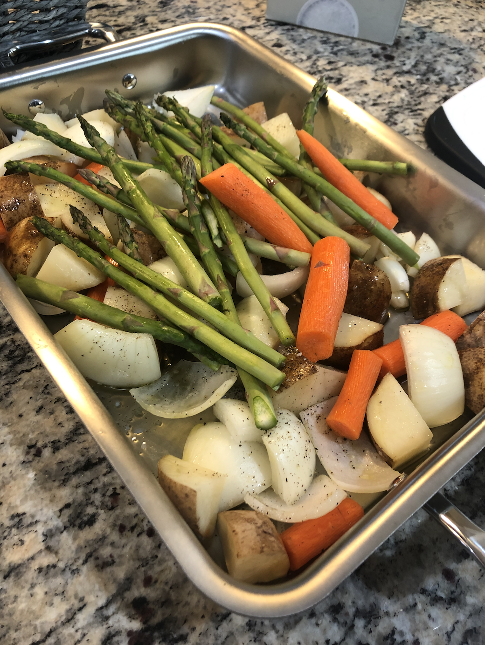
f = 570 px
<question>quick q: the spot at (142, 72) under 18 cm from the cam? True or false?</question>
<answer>false</answer>
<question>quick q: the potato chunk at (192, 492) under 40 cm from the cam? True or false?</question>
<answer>true</answer>
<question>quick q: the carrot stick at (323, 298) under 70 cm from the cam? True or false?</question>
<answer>true</answer>
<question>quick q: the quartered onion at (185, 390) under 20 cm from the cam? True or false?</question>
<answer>false</answer>
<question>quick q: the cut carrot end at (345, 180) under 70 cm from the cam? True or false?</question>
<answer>true</answer>
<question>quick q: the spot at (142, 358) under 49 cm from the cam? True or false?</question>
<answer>true</answer>
